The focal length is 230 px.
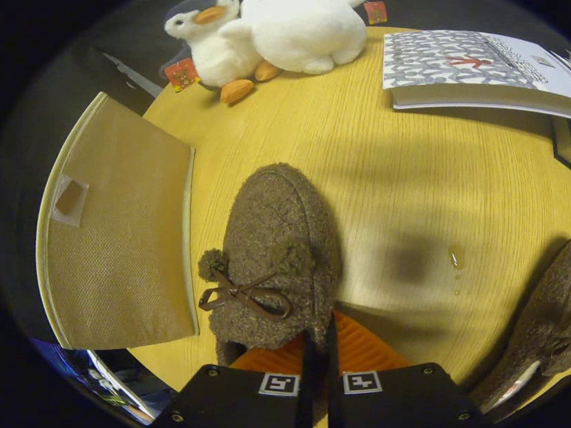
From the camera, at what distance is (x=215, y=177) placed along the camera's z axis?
251 mm

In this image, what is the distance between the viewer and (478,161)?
0.14 meters

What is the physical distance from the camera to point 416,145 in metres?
0.17

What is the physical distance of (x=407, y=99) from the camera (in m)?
0.16

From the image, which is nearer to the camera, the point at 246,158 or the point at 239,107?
the point at 246,158

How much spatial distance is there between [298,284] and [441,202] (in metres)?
0.13

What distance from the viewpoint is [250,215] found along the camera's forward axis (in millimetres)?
144

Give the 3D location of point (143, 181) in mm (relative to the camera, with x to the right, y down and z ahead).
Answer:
(-145, -39, 196)

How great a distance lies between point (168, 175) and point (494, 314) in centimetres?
35.1

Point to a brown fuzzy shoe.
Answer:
[277,256]

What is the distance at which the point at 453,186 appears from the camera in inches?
5.70

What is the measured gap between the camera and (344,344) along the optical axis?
0.299ft

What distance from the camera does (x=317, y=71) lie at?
230 millimetres

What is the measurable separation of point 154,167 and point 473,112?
0.34 meters

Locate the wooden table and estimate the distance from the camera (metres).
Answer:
(411, 174), 0.163 metres

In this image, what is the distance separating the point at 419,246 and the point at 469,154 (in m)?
0.11

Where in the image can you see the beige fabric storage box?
(114, 243)

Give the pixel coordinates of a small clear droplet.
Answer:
(456,256)

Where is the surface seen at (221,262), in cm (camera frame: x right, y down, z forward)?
(-4.1, 3.5, 13.9)

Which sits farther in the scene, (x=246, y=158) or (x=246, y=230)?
(x=246, y=158)

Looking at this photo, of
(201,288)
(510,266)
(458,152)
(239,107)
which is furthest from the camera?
(239,107)
